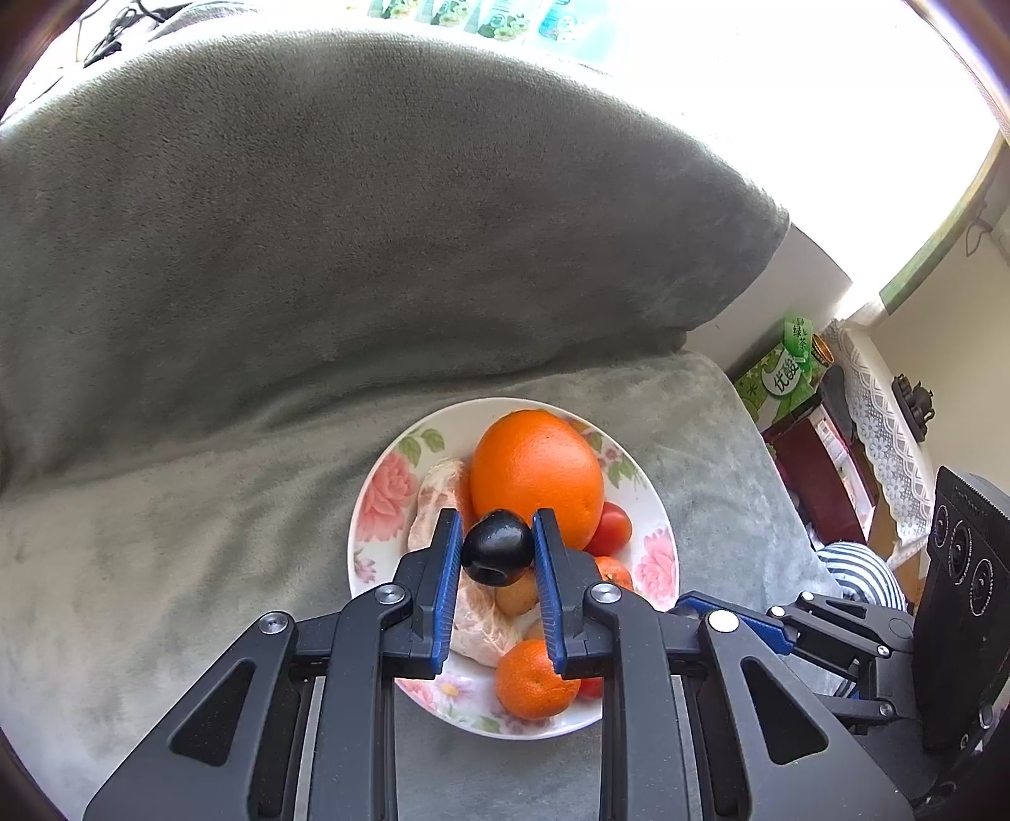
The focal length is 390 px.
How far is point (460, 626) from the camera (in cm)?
14.9
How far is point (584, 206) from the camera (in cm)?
18.1
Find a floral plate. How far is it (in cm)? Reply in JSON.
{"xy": [461, 696], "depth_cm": 13.8}
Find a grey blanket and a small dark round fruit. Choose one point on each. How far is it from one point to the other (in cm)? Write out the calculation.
Grey blanket: pixel (268, 246), depth ~ 12.9 cm
Small dark round fruit: pixel (496, 557), depth ~ 11.1 cm
Offset across the image ~ 14.7 cm
Depth offset = 12.9 - 11.1 = 1.8 cm
Straight-line distance = sqrt(offset across the image**2 + depth offset**2) = sqrt(14.7**2 + 1.8**2) = 14.8 cm
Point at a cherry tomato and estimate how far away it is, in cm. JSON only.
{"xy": [611, 534], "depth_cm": 19.6}
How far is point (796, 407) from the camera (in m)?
0.60
